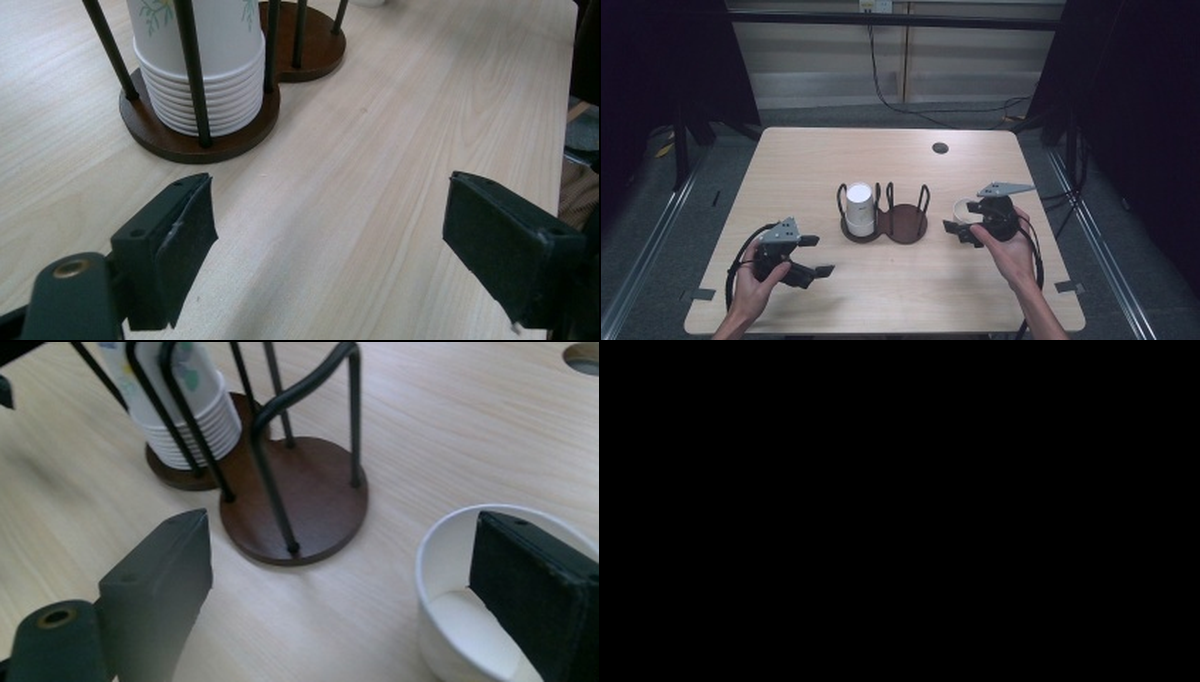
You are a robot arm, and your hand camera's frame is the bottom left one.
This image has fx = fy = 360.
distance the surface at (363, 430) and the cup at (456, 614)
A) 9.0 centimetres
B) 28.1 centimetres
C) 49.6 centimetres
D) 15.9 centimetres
D
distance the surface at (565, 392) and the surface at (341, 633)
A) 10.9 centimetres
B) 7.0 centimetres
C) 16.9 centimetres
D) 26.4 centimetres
D
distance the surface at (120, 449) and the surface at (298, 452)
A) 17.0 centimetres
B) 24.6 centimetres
A
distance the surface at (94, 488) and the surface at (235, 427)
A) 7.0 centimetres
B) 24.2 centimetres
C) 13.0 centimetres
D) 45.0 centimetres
C
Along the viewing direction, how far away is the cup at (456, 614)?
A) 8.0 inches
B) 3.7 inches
A
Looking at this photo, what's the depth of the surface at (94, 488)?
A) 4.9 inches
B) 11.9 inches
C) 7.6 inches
B
